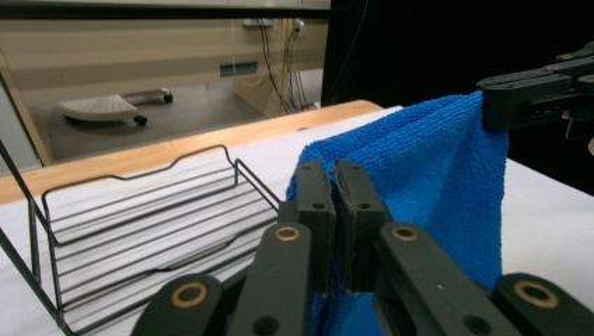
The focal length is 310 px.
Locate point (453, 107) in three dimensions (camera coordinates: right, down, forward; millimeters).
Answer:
(81, -32, 157)

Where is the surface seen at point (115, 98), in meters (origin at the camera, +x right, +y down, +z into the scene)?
(-1.015, -0.389, 1.687)

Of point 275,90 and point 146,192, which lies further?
point 275,90

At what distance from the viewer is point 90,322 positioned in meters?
0.243

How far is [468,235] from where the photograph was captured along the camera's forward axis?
0.545 feet

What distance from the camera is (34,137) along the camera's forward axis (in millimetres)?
1157

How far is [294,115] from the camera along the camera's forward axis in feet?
2.123

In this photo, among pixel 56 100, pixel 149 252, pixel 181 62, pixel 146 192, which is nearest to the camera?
pixel 149 252

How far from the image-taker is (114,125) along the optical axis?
65.74 inches

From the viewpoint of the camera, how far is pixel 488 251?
171 mm

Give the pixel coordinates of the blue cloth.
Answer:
(434, 174)

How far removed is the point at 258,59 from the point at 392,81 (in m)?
0.702

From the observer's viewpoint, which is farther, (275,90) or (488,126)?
(275,90)

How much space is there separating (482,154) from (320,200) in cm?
12.4

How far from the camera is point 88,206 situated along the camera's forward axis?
34.6cm

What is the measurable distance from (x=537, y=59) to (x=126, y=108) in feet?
6.043

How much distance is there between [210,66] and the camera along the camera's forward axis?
1452mm

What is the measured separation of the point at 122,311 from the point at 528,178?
0.589 meters
